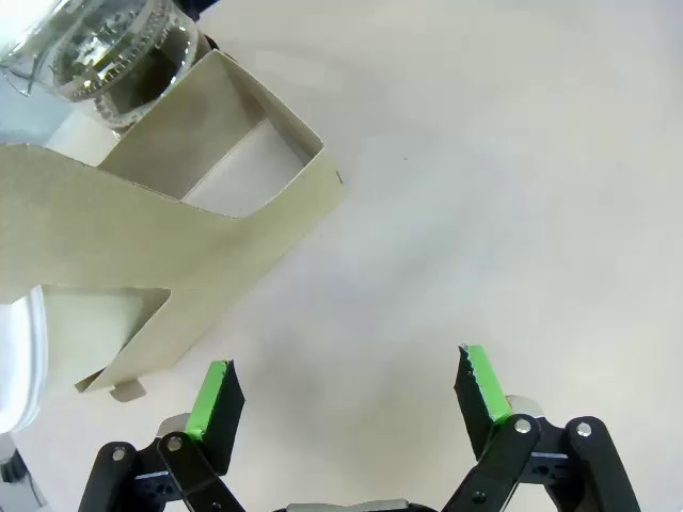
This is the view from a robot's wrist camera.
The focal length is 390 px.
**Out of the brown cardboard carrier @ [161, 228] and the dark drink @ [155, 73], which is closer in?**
The brown cardboard carrier

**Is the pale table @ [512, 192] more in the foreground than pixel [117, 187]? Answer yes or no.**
No

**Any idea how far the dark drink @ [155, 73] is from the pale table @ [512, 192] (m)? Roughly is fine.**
0.23 meters

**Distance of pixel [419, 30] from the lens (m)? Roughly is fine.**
0.25 meters

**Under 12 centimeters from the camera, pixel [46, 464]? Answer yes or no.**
No

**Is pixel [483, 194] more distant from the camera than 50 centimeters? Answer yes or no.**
No

